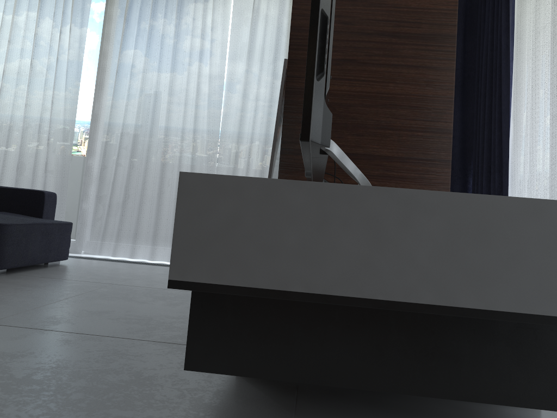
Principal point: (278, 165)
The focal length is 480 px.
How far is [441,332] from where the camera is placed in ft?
3.11

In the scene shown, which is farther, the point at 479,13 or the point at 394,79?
the point at 479,13

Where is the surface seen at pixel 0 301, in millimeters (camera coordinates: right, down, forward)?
(-1156, 565, 2001)

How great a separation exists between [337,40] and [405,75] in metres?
0.37

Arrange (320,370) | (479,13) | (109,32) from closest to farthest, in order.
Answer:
(320,370) → (479,13) → (109,32)

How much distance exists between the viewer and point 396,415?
1.13 m

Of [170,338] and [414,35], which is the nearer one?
[170,338]

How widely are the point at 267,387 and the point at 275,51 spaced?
3.19 meters

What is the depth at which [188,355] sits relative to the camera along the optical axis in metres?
0.98

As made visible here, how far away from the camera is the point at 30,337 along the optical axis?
59.8 inches

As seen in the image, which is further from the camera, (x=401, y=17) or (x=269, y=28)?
(x=269, y=28)

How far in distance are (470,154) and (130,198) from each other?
2809 mm

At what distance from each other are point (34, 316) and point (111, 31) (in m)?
3.03

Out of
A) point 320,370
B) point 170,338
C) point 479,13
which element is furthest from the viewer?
point 479,13

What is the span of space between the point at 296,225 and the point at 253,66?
11.2 ft

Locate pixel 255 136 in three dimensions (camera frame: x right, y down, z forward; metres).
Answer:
(-0.19, -0.24, 4.02)

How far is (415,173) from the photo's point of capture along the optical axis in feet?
7.28

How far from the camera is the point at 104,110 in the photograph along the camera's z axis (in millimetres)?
4157

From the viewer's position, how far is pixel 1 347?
1.40 m

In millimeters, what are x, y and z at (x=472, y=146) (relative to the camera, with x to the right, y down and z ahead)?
(1564, -160, 3864)

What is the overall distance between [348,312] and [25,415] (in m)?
0.69

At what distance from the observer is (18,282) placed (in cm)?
250

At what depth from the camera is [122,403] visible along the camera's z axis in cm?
107
